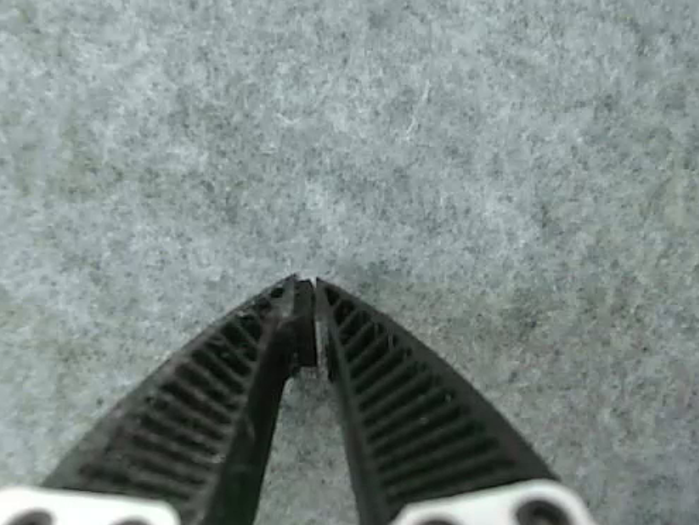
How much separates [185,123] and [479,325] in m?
0.076

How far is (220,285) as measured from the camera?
0.434ft

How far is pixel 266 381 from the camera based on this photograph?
0.361ft

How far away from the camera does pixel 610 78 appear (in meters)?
0.141

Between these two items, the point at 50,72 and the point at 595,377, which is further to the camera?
the point at 595,377

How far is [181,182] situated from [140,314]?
28mm

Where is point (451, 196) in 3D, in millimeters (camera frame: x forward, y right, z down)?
(138, 22, -14)

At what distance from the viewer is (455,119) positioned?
0.446ft

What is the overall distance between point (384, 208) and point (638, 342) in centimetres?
6.7

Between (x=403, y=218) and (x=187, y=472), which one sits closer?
(x=187, y=472)

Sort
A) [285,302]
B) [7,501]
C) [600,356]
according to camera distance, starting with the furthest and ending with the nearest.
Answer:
1. [600,356]
2. [285,302]
3. [7,501]

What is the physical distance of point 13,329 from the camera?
12.7cm

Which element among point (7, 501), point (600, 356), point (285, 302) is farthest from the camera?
point (600, 356)

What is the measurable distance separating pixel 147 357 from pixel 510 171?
0.086 m

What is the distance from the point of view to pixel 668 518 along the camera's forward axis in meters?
0.156

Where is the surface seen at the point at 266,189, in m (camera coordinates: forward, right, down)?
(0.132, -0.017, -0.015)

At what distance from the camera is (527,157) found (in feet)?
0.458

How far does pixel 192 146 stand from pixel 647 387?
11.5 cm

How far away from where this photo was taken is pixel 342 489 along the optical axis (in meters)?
0.141

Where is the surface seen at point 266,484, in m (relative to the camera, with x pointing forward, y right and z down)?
(0.139, -0.018, 0.047)

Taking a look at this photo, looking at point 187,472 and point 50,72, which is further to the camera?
point 50,72

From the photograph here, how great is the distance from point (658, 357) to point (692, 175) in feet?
0.139

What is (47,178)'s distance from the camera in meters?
0.125
